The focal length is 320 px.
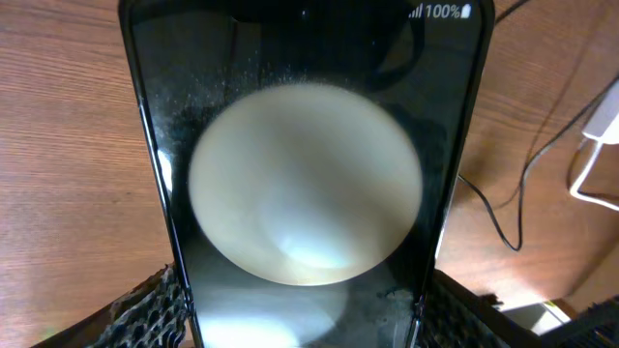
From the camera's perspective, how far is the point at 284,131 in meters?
0.071

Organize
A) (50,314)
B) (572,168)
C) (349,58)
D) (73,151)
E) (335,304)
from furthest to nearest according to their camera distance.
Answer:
1. (572,168)
2. (50,314)
3. (73,151)
4. (335,304)
5. (349,58)

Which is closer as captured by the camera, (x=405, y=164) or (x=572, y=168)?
(x=405, y=164)

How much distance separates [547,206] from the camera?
498 mm

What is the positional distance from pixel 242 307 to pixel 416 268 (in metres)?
0.052

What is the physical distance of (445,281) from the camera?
8.6 centimetres

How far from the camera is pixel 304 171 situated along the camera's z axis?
0.074 meters

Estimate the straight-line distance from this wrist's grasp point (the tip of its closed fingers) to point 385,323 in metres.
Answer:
0.028

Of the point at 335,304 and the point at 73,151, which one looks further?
the point at 73,151

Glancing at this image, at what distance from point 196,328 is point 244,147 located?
0.062m

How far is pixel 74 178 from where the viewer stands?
0.223m

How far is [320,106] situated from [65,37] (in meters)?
0.197

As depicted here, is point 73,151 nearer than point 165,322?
No

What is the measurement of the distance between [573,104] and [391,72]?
456 mm

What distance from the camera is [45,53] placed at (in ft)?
0.602

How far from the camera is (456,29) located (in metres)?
0.063

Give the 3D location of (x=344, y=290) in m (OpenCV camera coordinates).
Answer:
(0.010, 0.033, 0.090)

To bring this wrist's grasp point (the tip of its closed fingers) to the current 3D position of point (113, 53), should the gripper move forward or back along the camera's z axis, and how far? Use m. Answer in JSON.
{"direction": "forward", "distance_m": 0.100}

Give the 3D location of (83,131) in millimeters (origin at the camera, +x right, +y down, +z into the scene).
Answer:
(-153, -29, 210)

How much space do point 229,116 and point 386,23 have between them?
0.124ft

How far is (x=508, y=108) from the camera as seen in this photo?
35.0 centimetres

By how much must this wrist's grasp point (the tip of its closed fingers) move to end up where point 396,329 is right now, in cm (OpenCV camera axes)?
(2.8, 1.5, 0.4)

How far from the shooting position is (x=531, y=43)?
31.6cm

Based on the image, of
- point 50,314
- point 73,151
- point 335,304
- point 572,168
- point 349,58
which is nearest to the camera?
point 349,58

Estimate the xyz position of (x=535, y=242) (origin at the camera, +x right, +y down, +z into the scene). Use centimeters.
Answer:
(39.4, 11.8, 54.4)

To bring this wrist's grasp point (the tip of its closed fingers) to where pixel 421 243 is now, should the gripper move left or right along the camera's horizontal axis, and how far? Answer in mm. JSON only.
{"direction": "right", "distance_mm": 31}

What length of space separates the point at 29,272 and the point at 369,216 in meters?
0.295
